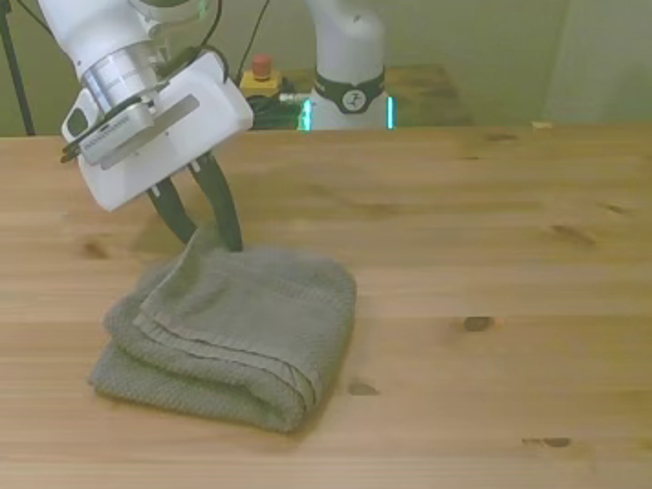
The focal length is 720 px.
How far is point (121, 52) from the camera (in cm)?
68.8
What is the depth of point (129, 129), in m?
0.721
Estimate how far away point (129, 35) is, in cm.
69.7
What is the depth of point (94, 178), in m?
0.755
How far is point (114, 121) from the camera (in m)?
0.728
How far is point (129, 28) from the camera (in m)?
0.702
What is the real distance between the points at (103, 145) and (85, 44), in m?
0.105
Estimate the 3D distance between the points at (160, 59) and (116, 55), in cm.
4.7
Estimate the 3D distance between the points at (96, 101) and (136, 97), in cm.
4.1
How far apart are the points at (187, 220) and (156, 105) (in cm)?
12.4
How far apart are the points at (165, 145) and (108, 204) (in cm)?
10.1
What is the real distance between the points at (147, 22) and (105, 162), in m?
0.149
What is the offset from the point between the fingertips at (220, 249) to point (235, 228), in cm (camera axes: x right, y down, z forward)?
1.5, -2.3, -1.3
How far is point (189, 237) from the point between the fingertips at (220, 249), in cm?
3.4
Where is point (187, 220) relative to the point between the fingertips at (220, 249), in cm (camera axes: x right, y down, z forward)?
-3.4, -2.9, 1.1
